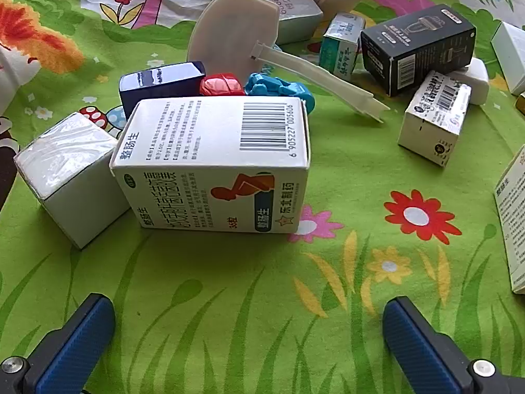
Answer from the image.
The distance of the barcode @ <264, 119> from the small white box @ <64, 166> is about eight centimetres.
